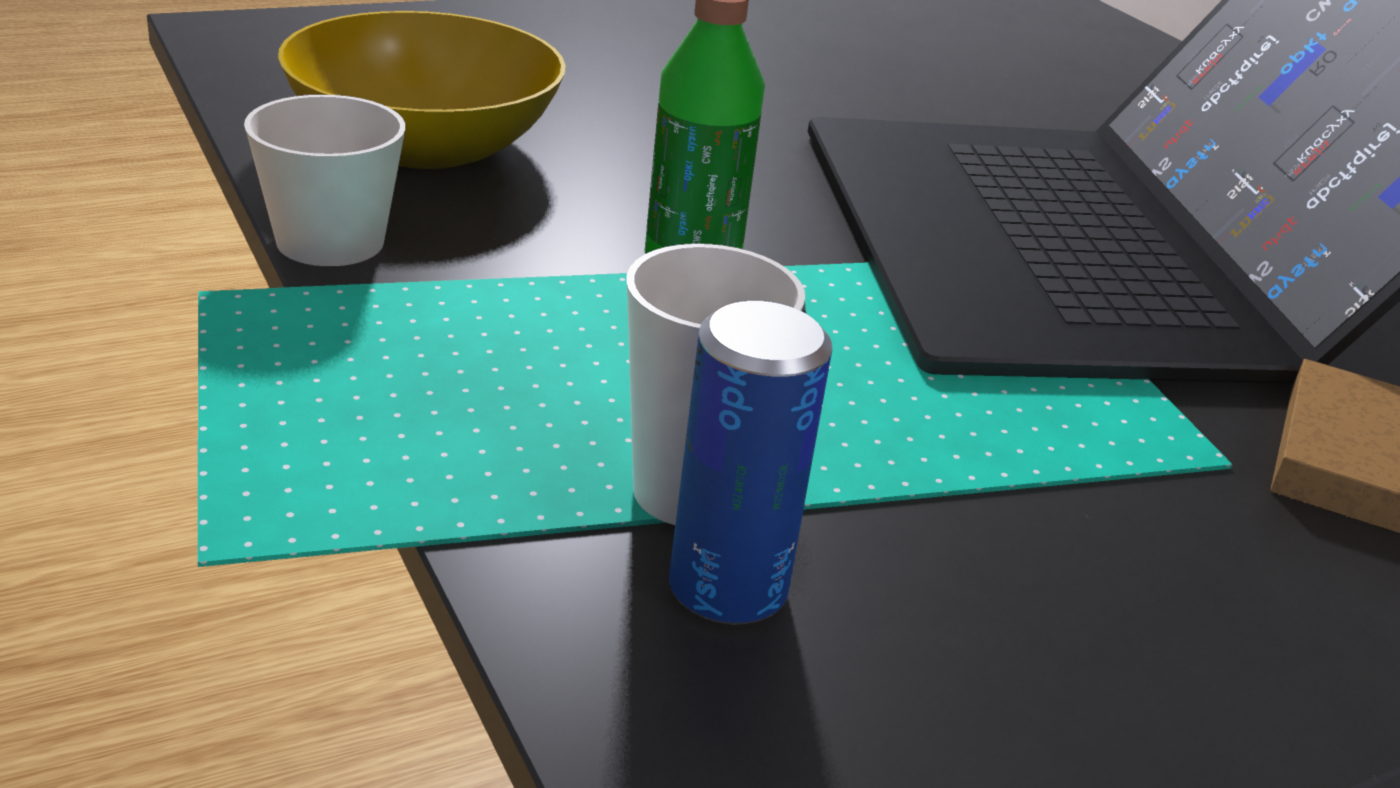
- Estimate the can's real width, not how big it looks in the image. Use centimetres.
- about 5.1 cm
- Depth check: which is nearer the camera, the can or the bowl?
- the can
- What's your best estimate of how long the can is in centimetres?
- about 13.8 cm
